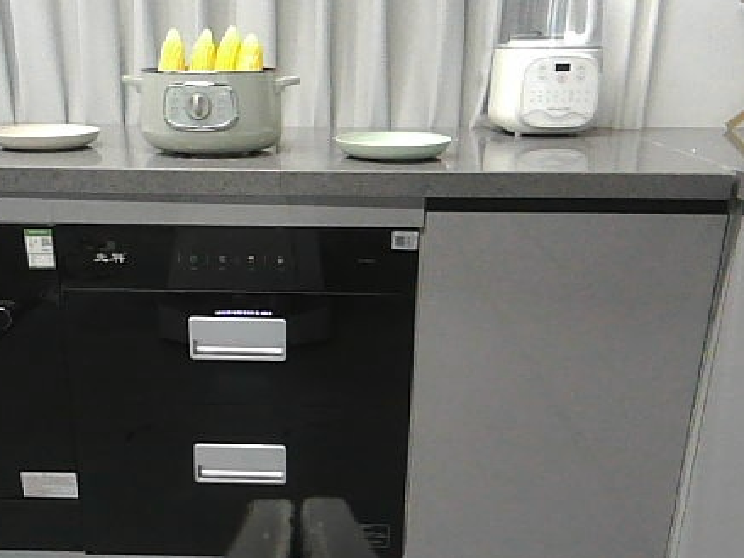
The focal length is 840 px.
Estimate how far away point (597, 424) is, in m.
1.400
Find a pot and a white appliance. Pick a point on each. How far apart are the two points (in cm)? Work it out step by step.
Pot: at (195, 111), depth ≈ 134.6 cm
White appliance: at (546, 60), depth ≈ 161.4 cm
Gap across the image ≈ 65.8 cm
Depth gap = 161.4 − 134.6 = 26.8 cm
Straight-line distance = √(gap across the image² + depth gap²) = √(65.8² + 26.8²) = 71.0 cm
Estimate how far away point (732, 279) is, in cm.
127.9
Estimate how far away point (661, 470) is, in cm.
143.2
